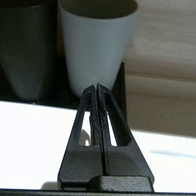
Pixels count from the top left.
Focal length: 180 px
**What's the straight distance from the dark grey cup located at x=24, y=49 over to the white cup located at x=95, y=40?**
7.1 cm.

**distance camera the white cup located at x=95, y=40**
18.1 cm.

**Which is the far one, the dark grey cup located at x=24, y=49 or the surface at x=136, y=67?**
The surface at x=136, y=67.

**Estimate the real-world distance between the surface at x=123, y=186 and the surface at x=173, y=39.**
25.2 cm.

